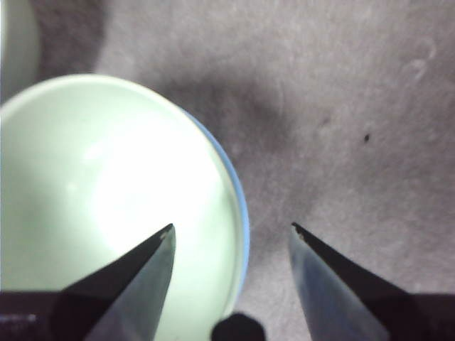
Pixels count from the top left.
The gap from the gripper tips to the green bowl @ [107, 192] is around 9.8 centimeters.
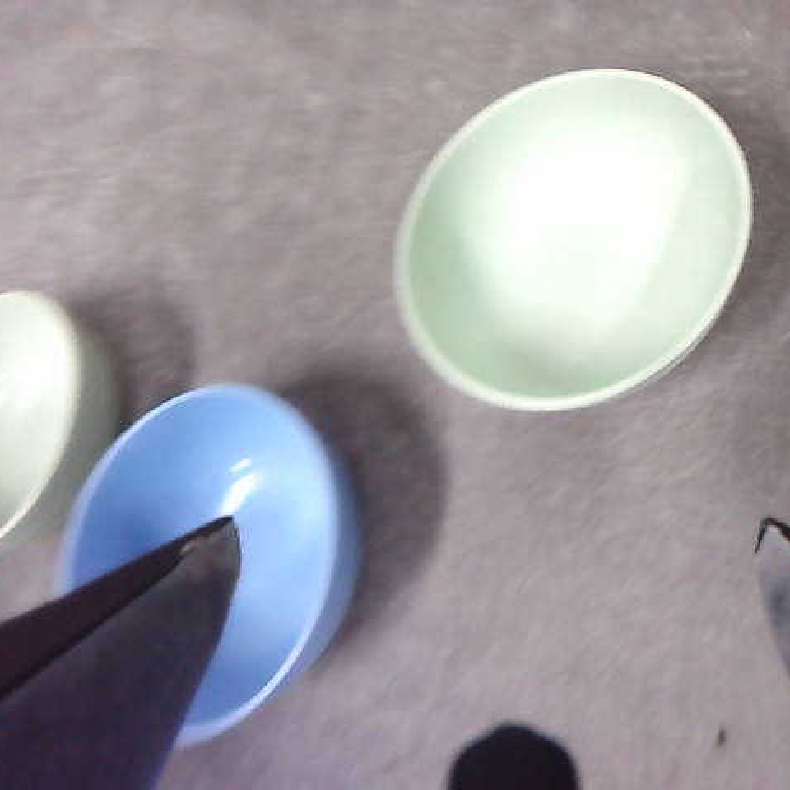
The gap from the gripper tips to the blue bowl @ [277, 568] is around 24.4 centimeters.
